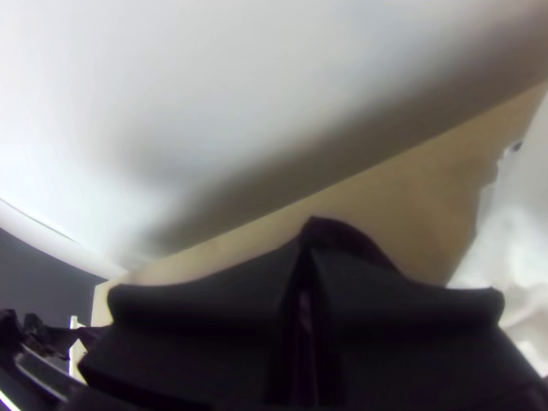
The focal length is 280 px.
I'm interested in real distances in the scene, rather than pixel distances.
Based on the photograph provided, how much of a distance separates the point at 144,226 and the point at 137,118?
44.5cm

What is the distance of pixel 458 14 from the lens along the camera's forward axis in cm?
23.7

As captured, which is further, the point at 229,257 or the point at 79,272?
the point at 79,272

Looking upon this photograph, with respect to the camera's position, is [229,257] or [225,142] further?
[225,142]

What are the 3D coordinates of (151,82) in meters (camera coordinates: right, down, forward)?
(-0.183, -0.171, 0.349)

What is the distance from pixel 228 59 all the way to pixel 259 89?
6.6cm

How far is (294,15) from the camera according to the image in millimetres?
269

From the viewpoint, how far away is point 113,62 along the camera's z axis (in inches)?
12.30

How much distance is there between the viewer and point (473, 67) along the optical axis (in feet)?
0.998

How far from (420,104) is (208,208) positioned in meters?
0.503

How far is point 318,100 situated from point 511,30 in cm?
33.0

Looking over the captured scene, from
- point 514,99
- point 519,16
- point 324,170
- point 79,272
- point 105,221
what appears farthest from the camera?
point 79,272

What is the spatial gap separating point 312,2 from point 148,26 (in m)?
0.205

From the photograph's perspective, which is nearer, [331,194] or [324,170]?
[331,194]

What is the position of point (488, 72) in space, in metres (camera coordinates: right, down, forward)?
(0.334, -0.204, 0.307)

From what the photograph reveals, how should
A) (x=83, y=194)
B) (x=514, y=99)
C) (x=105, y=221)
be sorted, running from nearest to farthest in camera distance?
(x=514, y=99), (x=83, y=194), (x=105, y=221)

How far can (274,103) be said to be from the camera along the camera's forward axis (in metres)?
0.389

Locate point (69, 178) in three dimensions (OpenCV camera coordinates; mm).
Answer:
(-518, -49, 563)

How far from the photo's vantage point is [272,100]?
384mm

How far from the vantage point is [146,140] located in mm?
453

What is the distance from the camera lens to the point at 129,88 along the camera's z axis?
0.354 metres

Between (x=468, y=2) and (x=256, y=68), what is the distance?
0.304 meters

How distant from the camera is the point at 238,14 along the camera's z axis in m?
0.268
